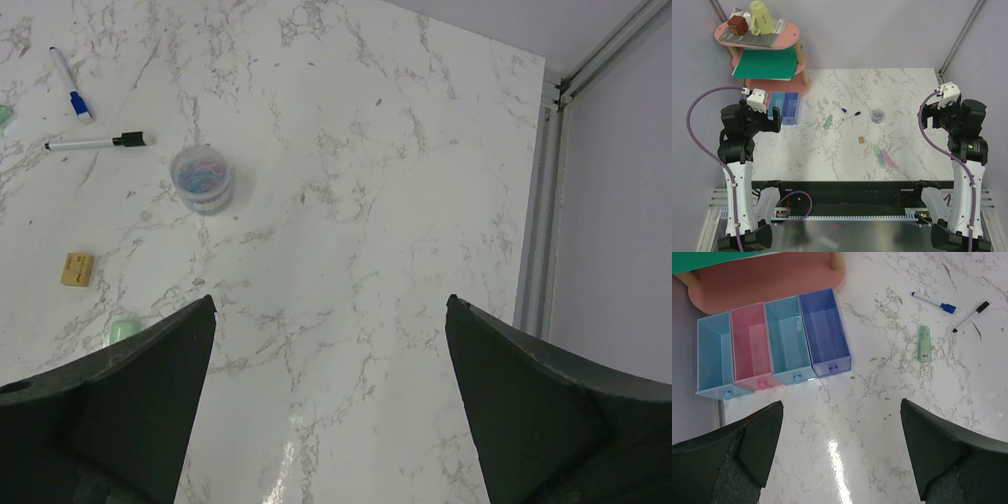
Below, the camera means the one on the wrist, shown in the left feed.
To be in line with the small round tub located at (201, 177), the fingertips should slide 5 inches left.
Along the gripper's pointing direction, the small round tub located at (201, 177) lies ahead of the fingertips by 10 inches.
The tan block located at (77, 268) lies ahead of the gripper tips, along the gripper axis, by 7 inches.
